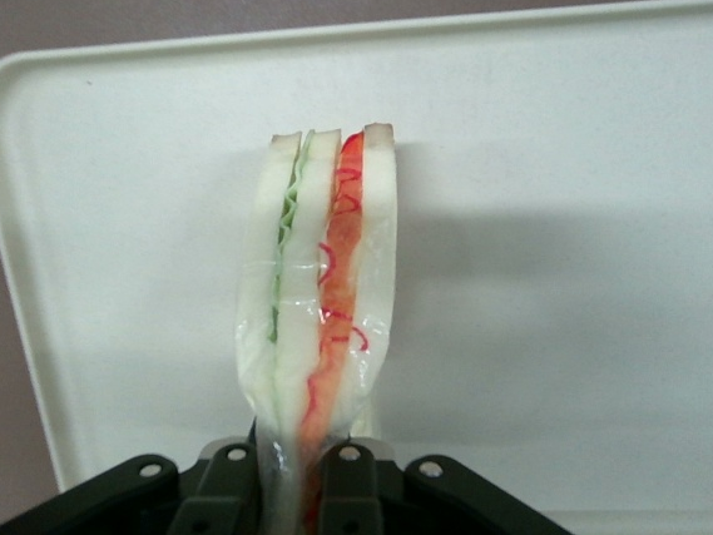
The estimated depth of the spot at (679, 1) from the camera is 8 inches.
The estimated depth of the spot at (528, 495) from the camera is 10 inches.
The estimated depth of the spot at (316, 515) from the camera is 5 inches.
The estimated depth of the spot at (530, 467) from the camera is 10 inches.
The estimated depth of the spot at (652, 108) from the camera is 8 inches.
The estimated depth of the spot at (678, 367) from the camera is 9 inches.
